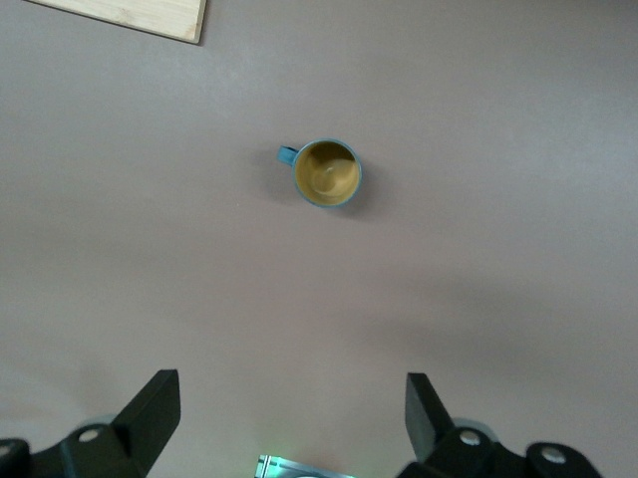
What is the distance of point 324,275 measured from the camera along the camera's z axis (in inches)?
23.19

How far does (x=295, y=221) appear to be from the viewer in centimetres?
57.4

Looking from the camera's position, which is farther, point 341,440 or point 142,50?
point 341,440

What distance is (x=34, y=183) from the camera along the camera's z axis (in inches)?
23.11

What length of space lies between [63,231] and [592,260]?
0.804 meters

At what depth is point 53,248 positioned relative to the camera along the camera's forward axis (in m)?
0.608

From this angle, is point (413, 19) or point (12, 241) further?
point (12, 241)

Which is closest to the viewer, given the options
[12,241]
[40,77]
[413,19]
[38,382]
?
[413,19]

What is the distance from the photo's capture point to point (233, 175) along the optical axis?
564 millimetres

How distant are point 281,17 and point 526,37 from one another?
32.4cm

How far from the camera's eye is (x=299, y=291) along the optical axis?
59.7cm

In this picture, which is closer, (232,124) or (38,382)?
(232,124)

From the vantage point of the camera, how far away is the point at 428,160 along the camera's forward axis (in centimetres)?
54.1

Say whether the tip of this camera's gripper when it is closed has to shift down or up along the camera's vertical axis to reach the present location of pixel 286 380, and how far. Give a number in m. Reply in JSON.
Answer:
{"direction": "down", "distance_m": 0.172}

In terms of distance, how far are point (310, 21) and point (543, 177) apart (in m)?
0.386

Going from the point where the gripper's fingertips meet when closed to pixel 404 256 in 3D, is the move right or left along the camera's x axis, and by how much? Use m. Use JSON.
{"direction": "right", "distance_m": 0.134}

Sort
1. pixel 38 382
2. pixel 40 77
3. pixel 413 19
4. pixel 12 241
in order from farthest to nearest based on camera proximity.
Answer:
1. pixel 38 382
2. pixel 12 241
3. pixel 40 77
4. pixel 413 19

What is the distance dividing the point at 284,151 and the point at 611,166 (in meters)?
0.449

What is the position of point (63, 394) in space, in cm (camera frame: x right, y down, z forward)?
(-45.2, 27.1, 66.9)

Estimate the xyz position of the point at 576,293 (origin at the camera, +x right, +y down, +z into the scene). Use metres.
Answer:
(0.380, 0.079, 0.570)

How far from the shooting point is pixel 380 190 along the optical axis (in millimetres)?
555

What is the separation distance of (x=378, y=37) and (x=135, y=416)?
0.528 metres

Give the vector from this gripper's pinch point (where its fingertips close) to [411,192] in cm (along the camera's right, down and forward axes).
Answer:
(13.9, -12.8, 38.9)

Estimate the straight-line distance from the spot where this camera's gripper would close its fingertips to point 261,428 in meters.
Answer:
0.567

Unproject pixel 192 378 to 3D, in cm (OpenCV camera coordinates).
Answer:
(-21.6, 23.3, 64.5)

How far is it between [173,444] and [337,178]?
54.7 cm

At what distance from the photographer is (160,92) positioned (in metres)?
0.544
